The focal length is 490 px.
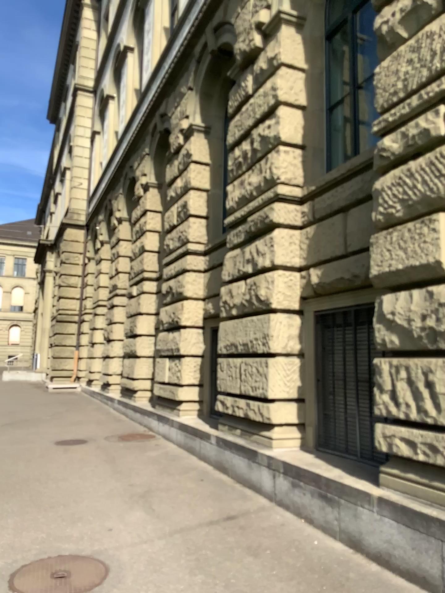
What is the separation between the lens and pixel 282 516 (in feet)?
14.6

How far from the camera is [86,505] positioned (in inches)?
179

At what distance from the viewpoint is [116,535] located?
397cm

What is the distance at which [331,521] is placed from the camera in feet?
13.2

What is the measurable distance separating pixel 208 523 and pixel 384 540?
4.90 feet

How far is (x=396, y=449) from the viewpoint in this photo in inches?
143

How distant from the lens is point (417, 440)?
3479mm

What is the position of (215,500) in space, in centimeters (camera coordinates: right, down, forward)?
(-6, 203, 472)

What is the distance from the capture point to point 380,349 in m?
3.90

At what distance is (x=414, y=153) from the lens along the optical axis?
3809 millimetres

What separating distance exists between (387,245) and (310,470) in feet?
6.80

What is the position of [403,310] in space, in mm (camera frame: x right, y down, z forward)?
(1360, 152, 3652)

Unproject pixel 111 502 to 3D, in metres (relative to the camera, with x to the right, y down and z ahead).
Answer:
(-1.04, 2.01, 4.62)

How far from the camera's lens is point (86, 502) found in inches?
181
